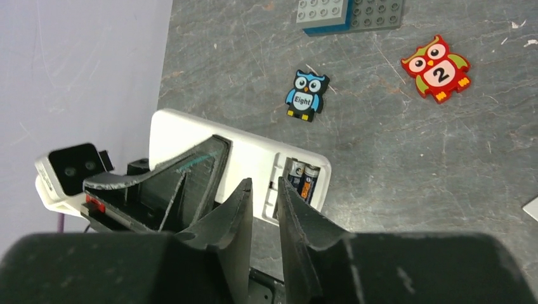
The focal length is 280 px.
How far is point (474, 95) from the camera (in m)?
0.31
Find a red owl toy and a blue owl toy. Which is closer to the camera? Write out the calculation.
Red owl toy: pixel (436, 66), depth ≈ 31.4 cm
Blue owl toy: pixel (305, 95), depth ≈ 39.8 cm
Depths: 31.4 < 39.8
Answer: red owl toy
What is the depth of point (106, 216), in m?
0.21
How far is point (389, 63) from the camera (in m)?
0.36
